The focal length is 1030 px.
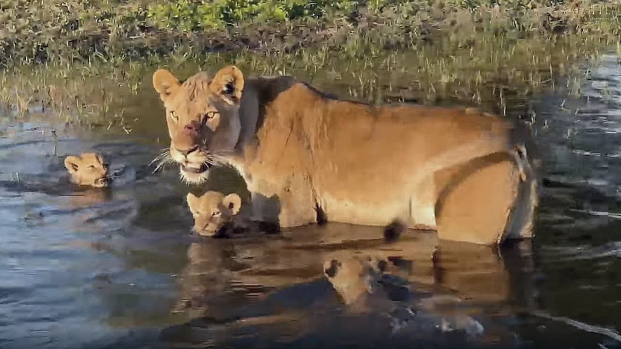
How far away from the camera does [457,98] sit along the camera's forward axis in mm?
13438

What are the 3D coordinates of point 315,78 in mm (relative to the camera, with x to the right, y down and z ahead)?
(77, -1447, 15523)

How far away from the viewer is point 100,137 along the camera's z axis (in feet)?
39.1

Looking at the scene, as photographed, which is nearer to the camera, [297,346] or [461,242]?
[297,346]

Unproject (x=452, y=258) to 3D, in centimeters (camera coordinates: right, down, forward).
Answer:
(98, 58, 711)

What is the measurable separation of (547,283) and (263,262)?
1.97 metres

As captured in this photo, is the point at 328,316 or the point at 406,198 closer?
the point at 328,316

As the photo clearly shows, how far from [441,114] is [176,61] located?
34.0ft

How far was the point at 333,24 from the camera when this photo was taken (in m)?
21.3

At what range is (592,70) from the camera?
15414 millimetres

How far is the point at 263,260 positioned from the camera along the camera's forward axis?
7332 mm

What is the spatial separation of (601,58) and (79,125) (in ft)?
28.2

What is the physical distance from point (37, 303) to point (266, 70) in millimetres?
9997

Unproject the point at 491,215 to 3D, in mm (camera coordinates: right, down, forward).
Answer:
(1235, 283, 7004)

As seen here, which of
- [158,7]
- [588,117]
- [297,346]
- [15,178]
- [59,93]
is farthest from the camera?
[158,7]

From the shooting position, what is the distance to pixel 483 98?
43.6 feet

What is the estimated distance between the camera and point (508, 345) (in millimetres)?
5586

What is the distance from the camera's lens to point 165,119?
42.3 feet

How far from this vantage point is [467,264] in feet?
23.0

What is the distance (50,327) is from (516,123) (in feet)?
11.6

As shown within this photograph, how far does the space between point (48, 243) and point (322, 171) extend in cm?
216

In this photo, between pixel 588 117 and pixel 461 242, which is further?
pixel 588 117

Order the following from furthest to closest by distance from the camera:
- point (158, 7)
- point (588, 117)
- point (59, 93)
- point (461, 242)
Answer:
point (158, 7) > point (59, 93) > point (588, 117) > point (461, 242)
